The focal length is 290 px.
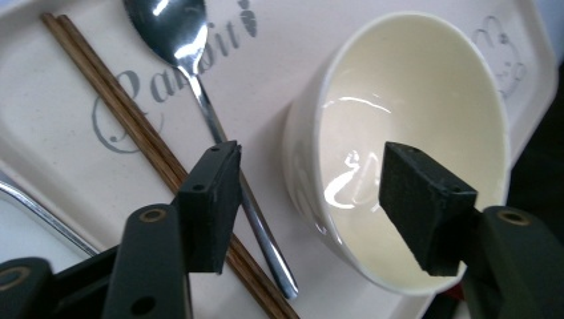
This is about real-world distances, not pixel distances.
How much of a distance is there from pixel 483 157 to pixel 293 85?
112 millimetres

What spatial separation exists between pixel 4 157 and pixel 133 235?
0.087 meters

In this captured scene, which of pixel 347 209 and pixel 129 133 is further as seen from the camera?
pixel 347 209

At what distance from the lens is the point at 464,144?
0.161 metres

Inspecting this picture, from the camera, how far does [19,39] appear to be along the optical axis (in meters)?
0.111

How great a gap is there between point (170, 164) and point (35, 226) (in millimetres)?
58

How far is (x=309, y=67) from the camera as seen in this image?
0.173 meters

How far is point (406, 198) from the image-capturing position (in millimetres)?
89

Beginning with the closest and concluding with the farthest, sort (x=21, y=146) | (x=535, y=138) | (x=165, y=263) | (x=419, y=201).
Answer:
1. (x=165, y=263)
2. (x=419, y=201)
3. (x=21, y=146)
4. (x=535, y=138)

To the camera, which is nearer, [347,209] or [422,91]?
[422,91]

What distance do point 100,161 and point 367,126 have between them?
0.154 m

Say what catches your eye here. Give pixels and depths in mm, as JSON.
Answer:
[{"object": "bowl", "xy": [431, 97], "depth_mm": 163}, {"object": "spoon", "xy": [201, 108], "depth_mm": 144}]

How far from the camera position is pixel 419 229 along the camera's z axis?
82 mm

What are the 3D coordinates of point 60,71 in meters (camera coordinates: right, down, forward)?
(-0.092, -0.037, 0.119)

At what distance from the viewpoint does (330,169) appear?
0.590 ft

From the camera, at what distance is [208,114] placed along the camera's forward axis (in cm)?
14.5

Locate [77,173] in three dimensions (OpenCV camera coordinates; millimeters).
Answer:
(-86, 6, 121)

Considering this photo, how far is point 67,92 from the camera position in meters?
0.120
